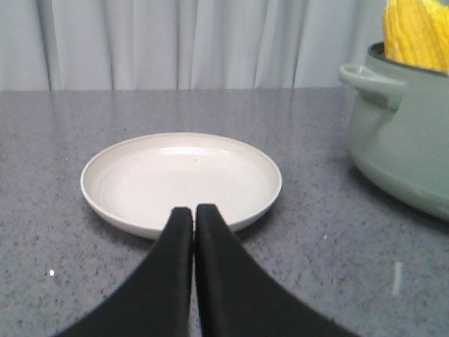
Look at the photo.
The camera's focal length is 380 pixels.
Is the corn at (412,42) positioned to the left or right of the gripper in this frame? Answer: right
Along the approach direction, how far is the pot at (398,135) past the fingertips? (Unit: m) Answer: 0.218 metres
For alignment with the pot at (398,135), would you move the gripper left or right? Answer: right
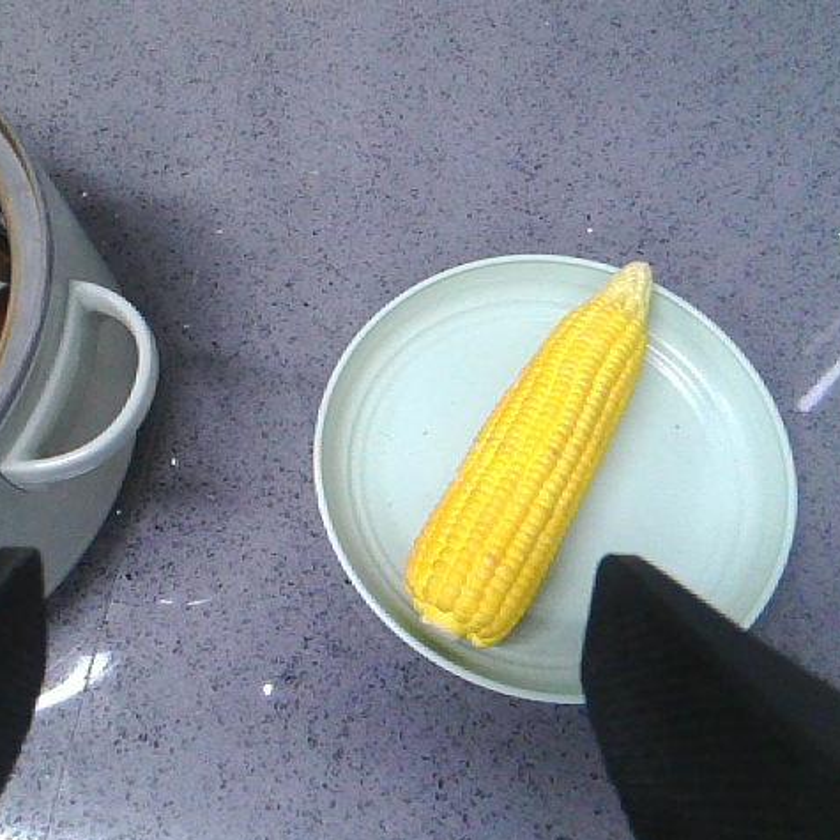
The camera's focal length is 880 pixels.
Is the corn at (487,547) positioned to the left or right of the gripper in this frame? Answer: right
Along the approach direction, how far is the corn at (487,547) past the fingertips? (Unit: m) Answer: 0.192 metres
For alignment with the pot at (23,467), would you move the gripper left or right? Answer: left
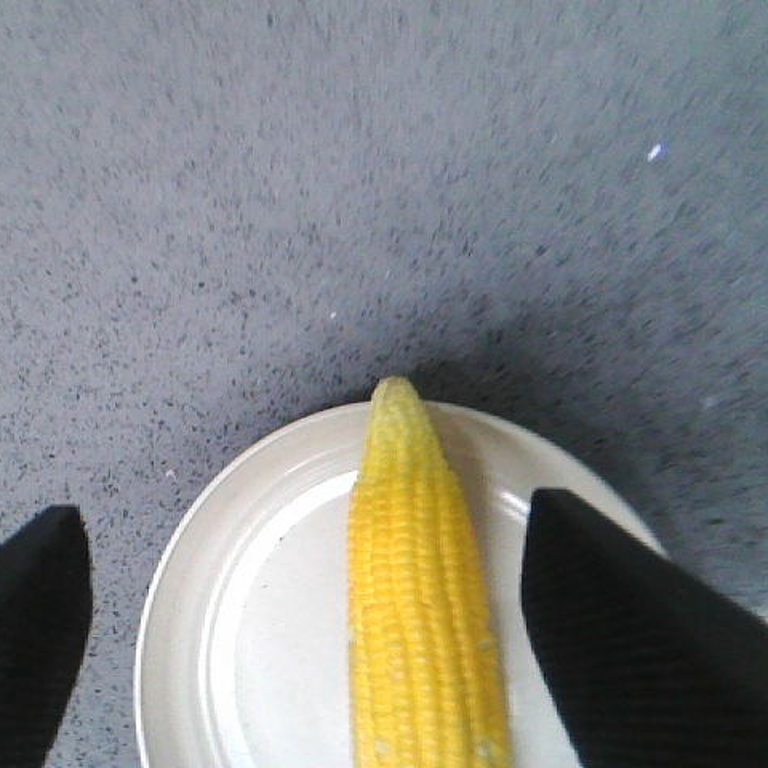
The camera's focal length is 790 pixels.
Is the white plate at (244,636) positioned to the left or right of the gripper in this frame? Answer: left
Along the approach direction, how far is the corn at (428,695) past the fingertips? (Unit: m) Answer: 0.086 metres
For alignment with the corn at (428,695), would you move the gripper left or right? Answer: right
